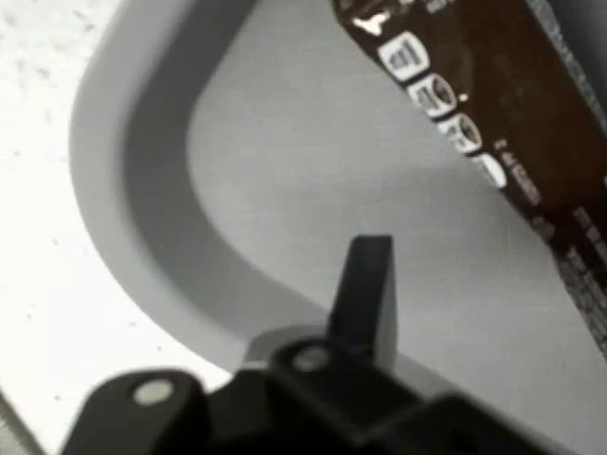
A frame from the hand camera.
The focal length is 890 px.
How far does the camera sit from the brown bar at (521, 102)? Tell me briefly.
Depth: 14.9 centimeters.
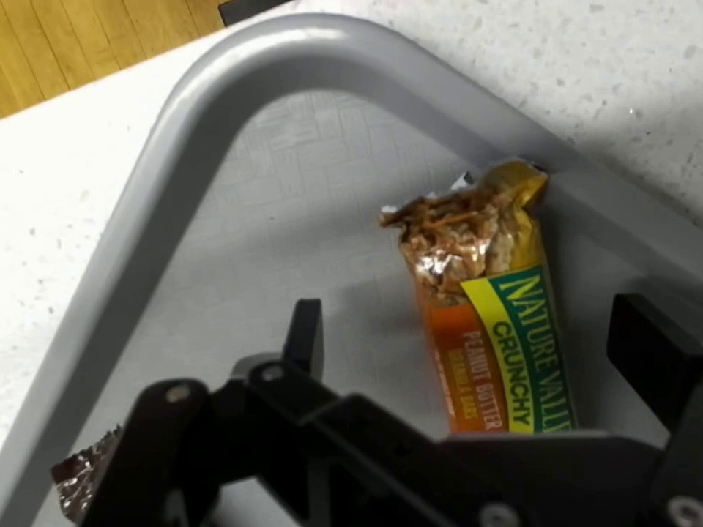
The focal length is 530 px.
How far does the camera sit from point (541, 465)? Tell me briefly.
Depth: 8.7 centimeters.
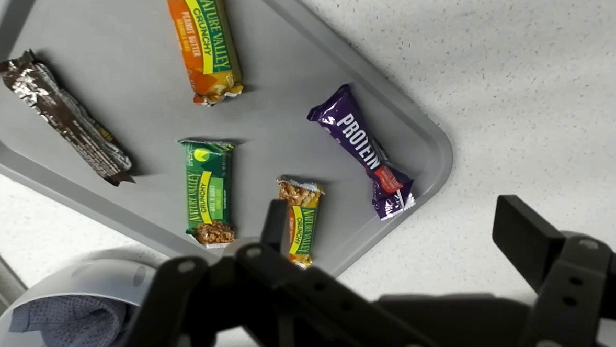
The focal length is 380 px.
How far does the camera sit from the larger orange bar at (205, 42)? Tell me briefly.
Depth: 30.7 centimeters.
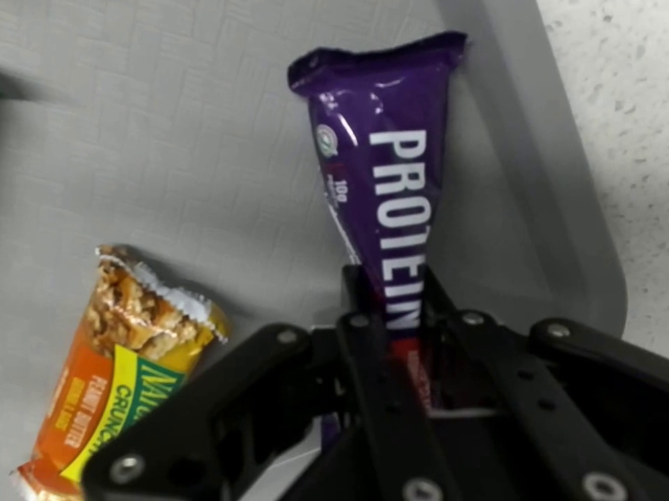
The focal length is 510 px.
How far does the camera sit from the purple bar at (385, 181)? Tell me briefly.
Depth: 12.6 centimeters.
